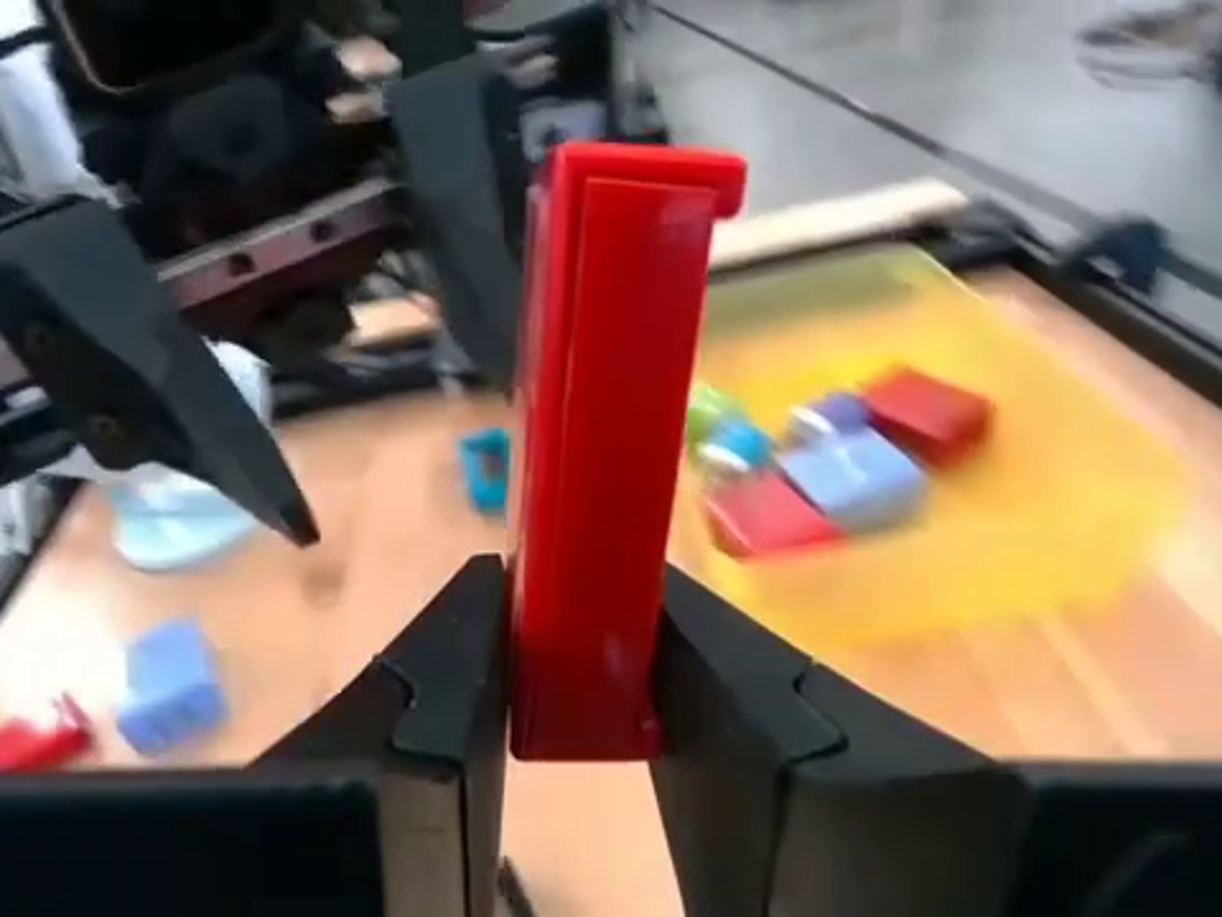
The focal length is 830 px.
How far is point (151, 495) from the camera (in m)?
0.552
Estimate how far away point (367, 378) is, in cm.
63.0
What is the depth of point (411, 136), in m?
0.168
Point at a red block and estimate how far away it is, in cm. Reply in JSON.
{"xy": [599, 436], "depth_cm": 7.7}
